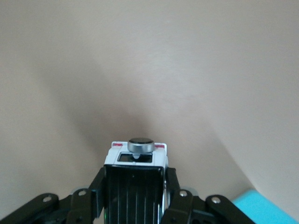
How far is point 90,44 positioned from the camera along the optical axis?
0.254 meters

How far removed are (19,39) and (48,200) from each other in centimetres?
24.5

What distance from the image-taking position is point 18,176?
278mm

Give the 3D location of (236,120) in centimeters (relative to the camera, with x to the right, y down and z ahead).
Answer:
(12.9, 1.1, 27.3)

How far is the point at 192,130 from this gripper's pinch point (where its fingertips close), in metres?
0.136

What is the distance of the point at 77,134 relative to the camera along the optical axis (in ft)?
0.888

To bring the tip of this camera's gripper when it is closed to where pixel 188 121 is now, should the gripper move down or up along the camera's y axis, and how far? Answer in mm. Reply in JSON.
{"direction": "up", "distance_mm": 47}

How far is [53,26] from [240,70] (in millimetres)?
272

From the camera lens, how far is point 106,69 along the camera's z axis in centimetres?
25.9

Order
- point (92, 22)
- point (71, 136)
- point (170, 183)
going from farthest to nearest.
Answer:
point (71, 136) > point (92, 22) > point (170, 183)

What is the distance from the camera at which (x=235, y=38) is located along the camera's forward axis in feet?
0.841

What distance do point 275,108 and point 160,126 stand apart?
176 mm

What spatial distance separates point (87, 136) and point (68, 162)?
0.052m

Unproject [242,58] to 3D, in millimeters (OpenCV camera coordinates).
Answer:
(133, -78, 261)

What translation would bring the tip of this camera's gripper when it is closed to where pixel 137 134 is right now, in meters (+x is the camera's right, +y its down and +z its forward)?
(-0.009, -0.027, 0.109)

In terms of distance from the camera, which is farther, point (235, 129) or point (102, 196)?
point (235, 129)

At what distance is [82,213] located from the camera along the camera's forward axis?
0.091 meters

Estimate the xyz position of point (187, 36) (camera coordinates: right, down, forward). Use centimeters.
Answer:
(5.2, -10.9, 25.5)

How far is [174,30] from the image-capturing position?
254 mm

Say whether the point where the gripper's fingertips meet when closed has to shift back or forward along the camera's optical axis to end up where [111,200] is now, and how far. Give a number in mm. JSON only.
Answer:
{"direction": "back", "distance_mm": 32}

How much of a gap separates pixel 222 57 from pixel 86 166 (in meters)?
0.260

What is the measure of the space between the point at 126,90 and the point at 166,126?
0.080 metres

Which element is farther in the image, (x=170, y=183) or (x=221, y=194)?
(x=221, y=194)

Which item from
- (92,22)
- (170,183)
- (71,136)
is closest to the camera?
(170,183)

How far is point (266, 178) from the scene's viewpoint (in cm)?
28.6

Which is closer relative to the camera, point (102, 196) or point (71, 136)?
point (102, 196)

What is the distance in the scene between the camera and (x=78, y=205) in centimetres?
10.4
